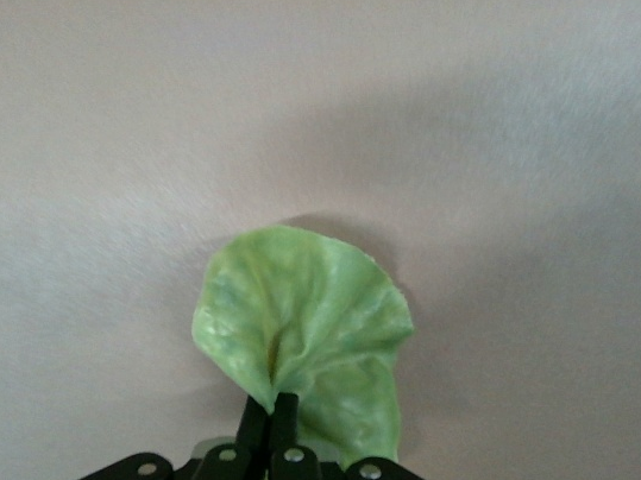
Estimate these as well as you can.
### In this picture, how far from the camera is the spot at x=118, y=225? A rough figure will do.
around 16 centimetres

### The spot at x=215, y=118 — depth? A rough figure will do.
around 16 centimetres

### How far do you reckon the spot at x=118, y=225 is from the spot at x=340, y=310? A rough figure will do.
around 9 centimetres

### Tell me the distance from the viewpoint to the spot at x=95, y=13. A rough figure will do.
around 16 centimetres

